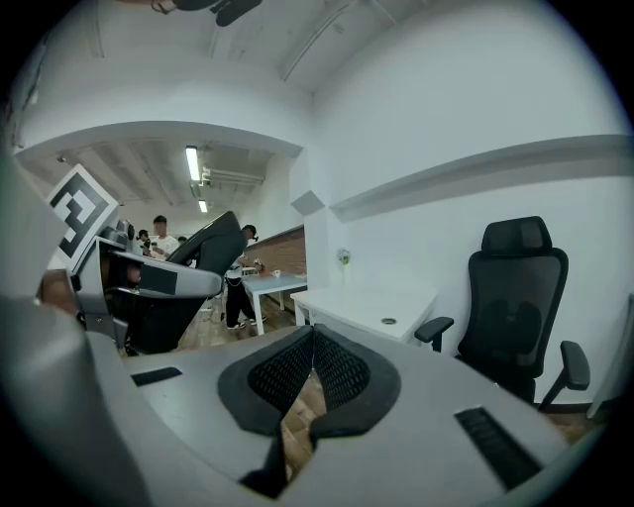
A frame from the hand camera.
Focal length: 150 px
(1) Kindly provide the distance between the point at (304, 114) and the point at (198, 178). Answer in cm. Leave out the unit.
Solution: 275
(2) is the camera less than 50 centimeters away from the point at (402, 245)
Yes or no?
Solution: No
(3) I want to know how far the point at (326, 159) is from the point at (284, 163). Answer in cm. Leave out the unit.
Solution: 122
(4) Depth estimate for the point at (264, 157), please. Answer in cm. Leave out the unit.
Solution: 274
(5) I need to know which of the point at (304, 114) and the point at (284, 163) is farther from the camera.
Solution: point at (284, 163)
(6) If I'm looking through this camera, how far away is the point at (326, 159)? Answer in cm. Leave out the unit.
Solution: 131
